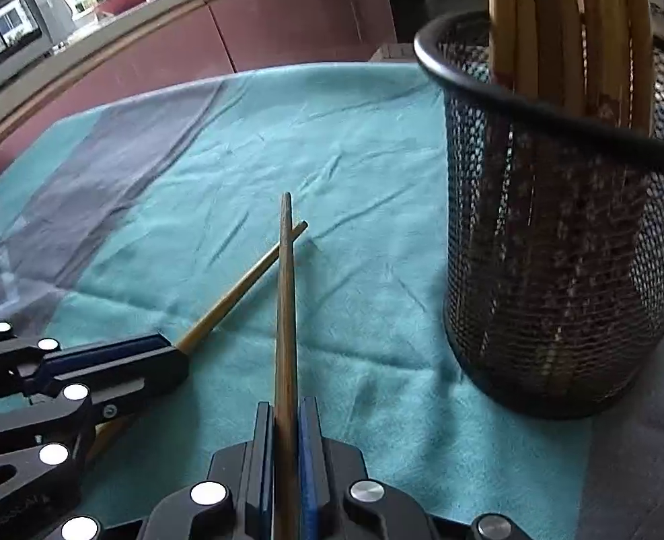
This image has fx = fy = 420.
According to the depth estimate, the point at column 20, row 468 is 6.9 centimetres from the camera.
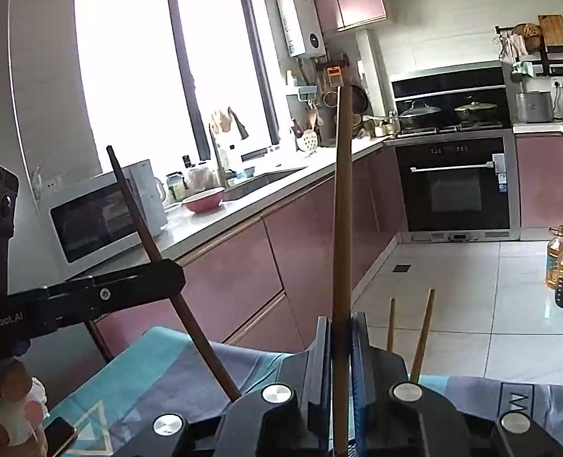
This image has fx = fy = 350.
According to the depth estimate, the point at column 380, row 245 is 223.1 centimetres from the camera.
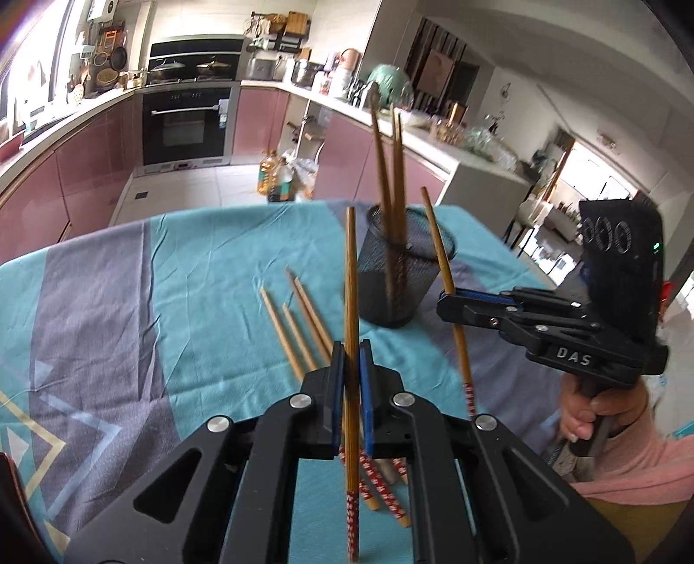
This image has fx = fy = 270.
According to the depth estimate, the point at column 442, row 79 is 277.9 centimetres from the camera.
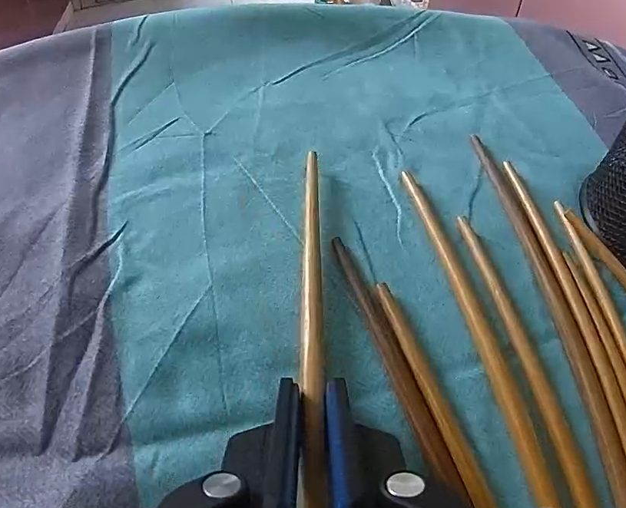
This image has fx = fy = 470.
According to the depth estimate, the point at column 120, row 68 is 21.2 centimetres from the camera.
